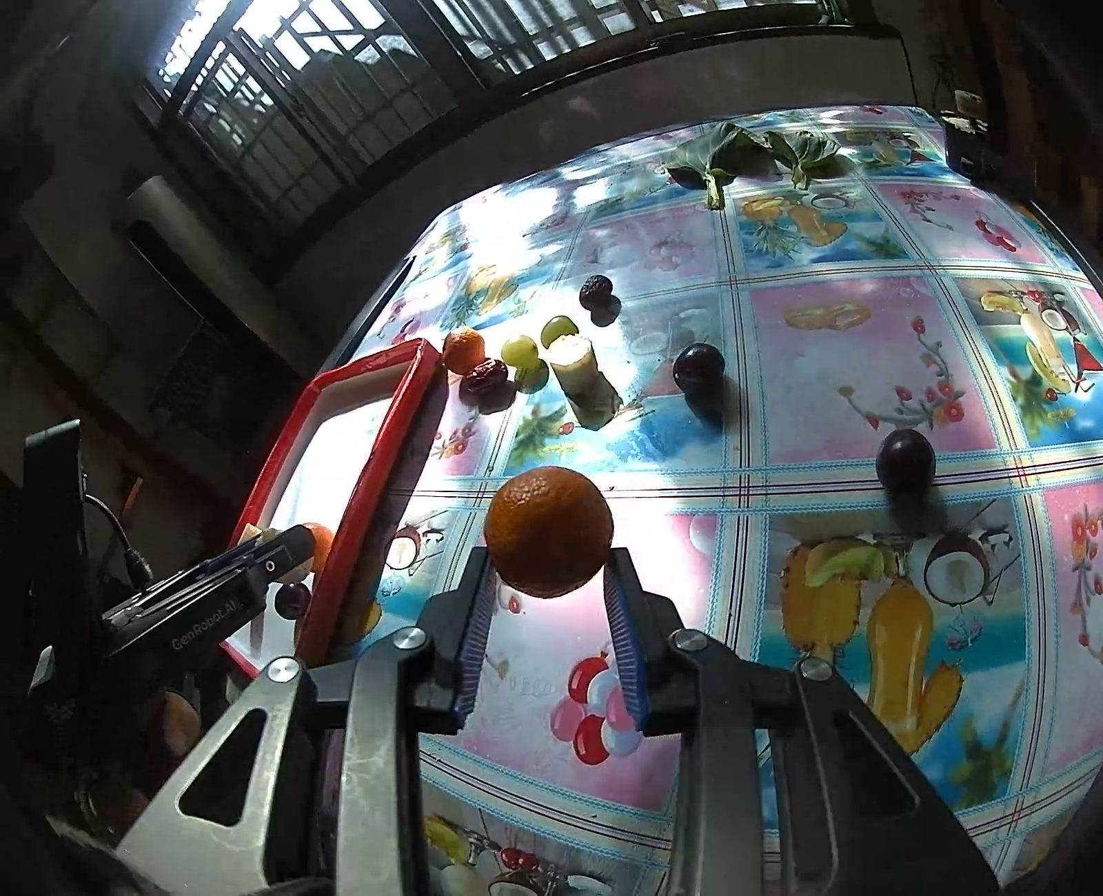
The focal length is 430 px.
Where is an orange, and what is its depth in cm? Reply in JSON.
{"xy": [549, 521], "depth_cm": 10.8}
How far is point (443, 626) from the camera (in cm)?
8.1
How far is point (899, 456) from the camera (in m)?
0.123
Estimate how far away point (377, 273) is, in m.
1.605
